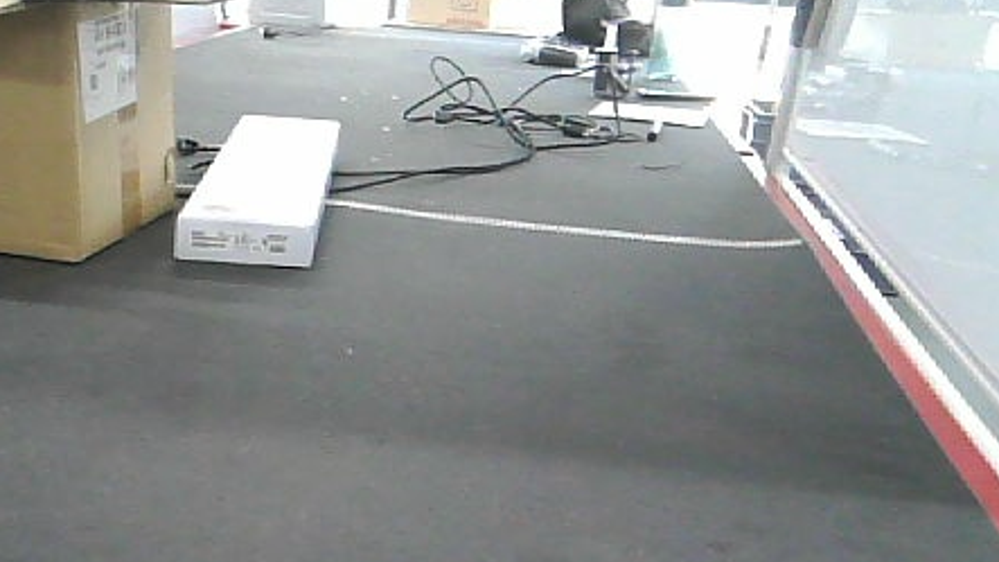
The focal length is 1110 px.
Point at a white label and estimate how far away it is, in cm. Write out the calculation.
Pixel: (109, 37)
Endpoints: (106, 17), (111, 114)
Size in pixels = √((111 - 106)² + (114 - 17)²) = 97 px
Physical size ≈ 9.0 cm
Depth = focal length · physical size / size in pixels = 1110 · 9.0 / 97 = 103.0 cm
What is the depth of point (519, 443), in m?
0.79
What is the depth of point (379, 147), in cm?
172.6
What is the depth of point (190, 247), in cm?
112.6
